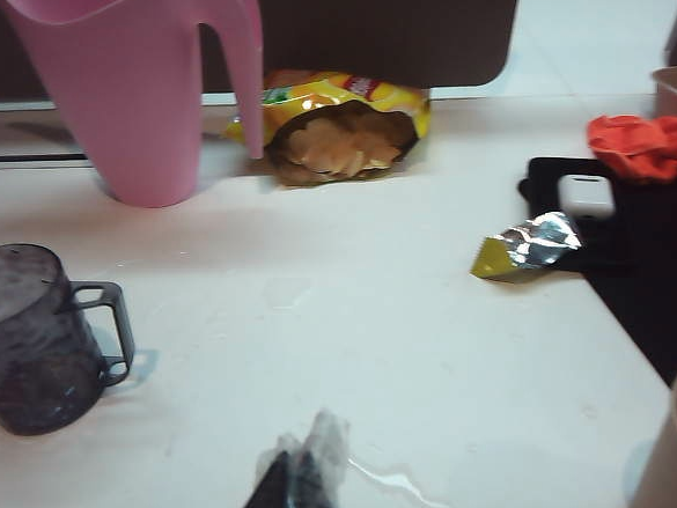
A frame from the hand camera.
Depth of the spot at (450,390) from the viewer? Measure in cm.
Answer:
35 centimetres
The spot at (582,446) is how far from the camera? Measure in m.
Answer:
0.32 metres
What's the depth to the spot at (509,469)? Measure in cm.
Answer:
31 centimetres
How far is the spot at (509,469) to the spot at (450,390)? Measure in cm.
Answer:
6 centimetres
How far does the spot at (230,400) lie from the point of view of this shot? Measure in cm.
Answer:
35 centimetres
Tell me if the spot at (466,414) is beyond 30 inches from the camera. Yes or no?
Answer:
No
